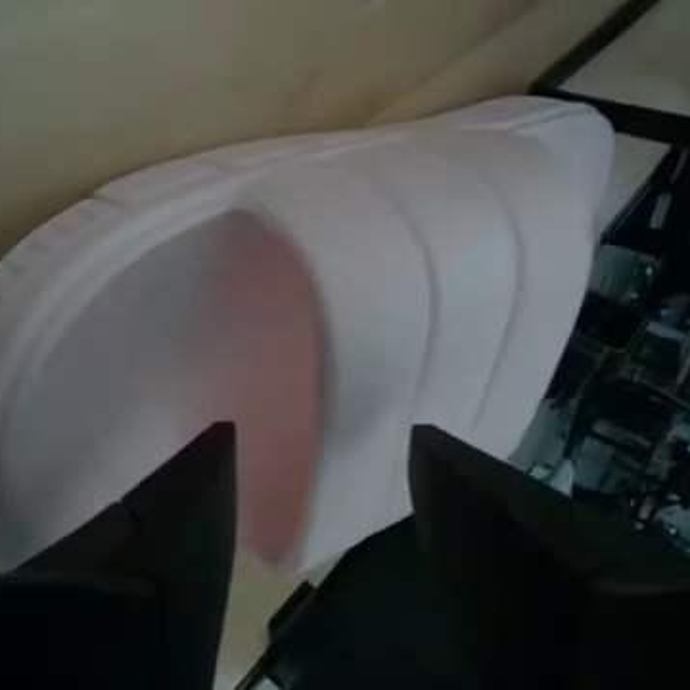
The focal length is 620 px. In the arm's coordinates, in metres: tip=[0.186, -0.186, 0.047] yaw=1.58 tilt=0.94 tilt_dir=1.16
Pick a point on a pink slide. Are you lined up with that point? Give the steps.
Pink slide: pixel (315, 286)
Going straight down, the gripper lands at: (305, 448)
Gap right in the image ≈ 0.006 m
Gap up in the image ≈ 0.029 m
Image right, in the arm's axes = (cos(yaw), sin(yaw)) = (cos(1.58), sin(1.58)) = (-0.009, 1.000)
Image up, in the arm's axes = (-sin(yaw), cos(yaw)) = (-1.000, -0.009)
Move = gap right × image right + gap up × image up = 0.006 × (-0.009, 1.000) + 0.029 × (-1.000, -0.009) = (-0.029, 0.006) m
Target = tip + move = (0.186, -0.186) + (-0.029, 0.006) = (0.157, -0.180) m
Distance to move = √((-0.029)² + 0.006²) = 0.030 m
Lined up (within 0.02 m)? 0.030 ≥ 0.02, so no
